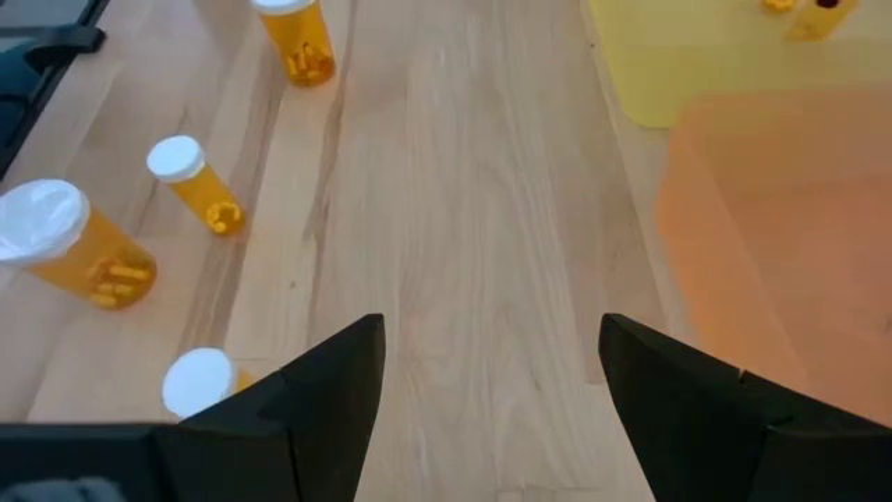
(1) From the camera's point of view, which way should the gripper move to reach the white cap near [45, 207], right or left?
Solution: left
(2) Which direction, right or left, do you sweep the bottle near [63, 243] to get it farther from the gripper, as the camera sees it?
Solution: left
